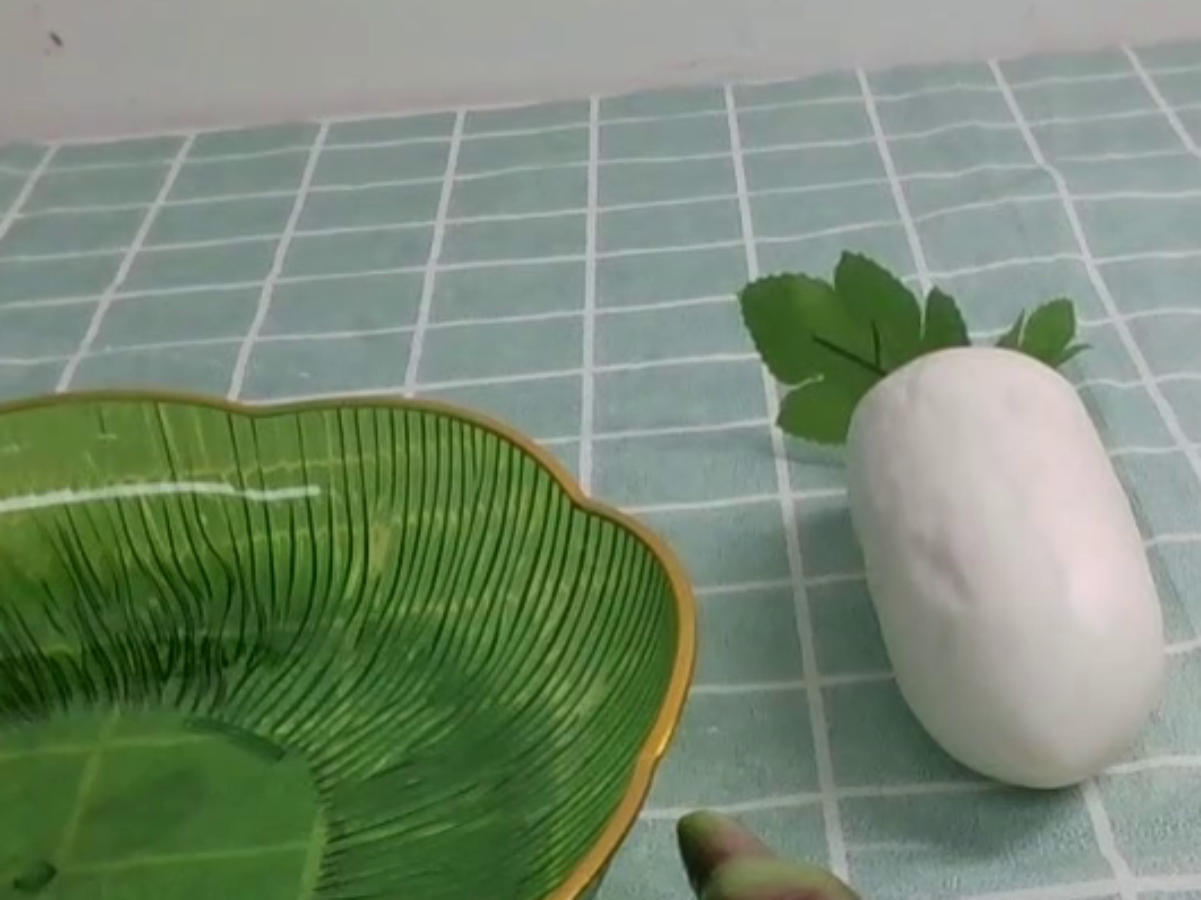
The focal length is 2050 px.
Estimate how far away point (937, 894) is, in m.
0.355
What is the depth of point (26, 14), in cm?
72.8
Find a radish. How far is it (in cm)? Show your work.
Location: (1007, 566)
Edges: (863, 550), (1111, 465)
Size in the image = sqrt((1111 - 863)^2 + (550 - 465)^2) = 262 px
Real size ≈ 4.9 cm
Distance = focal length * real size / size in the image = 2050 * 4.9 / 262 = 38.3 cm
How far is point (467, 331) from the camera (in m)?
0.580
